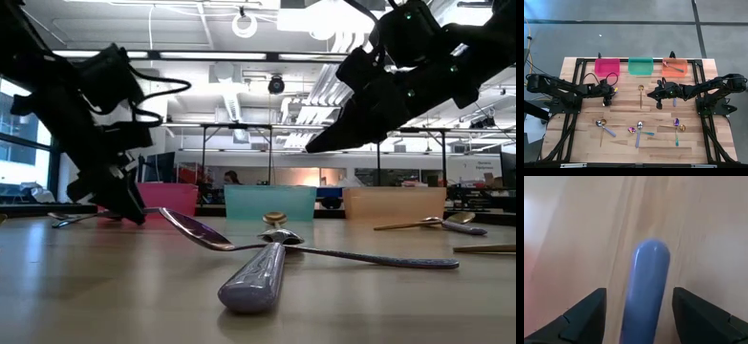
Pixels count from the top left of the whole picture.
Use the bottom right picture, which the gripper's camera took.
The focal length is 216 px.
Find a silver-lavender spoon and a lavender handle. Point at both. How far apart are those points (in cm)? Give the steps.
Silver-lavender spoon: pixel (643, 298), depth ≈ 9.4 cm
Lavender handle: pixel (649, 255), depth ≈ 9.7 cm
Difference across the image ≈ 2.0 cm
Depth difference = 9.7 - 9.4 = 0.3 cm
Straight-line distance = √(difference across the image² + depth difference²) = √(2.0² + 0.3²) = 2.0 cm
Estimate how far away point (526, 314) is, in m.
0.13
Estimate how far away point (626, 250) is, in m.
0.13
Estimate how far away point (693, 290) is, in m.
0.11
